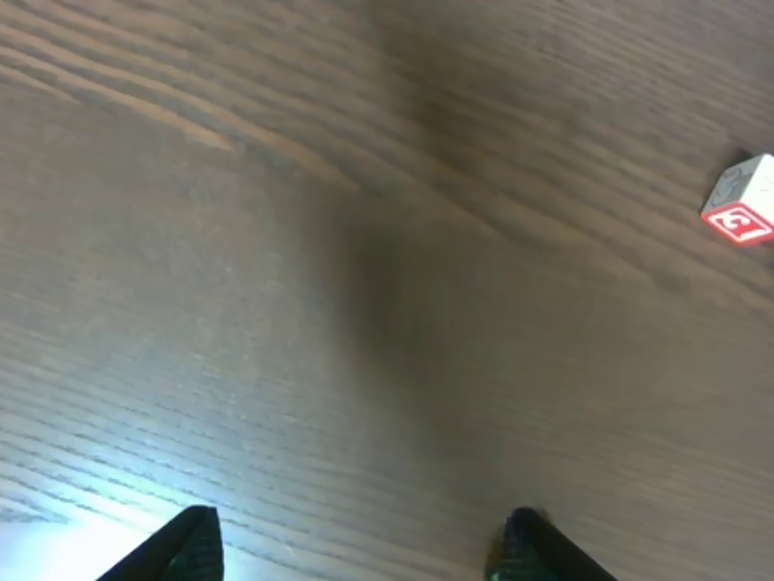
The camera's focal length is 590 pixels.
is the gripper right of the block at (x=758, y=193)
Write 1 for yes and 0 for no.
0

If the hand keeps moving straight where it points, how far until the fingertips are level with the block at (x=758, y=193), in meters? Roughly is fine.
Around 0.22 m to go.

